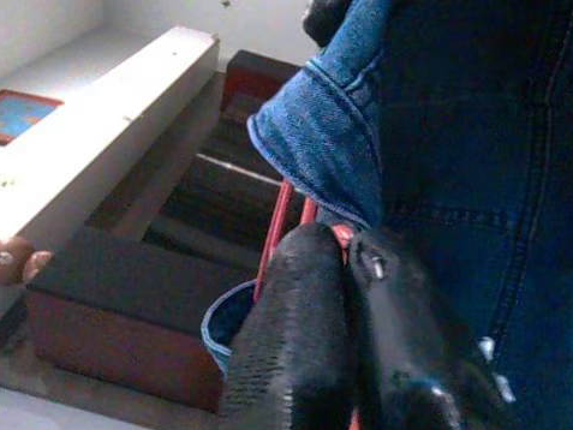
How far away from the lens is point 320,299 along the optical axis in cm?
6.6

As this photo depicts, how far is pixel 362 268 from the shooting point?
0.07 m

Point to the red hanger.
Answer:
(278, 225)

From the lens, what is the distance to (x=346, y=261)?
8.2 cm

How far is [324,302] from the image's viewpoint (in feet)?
0.22
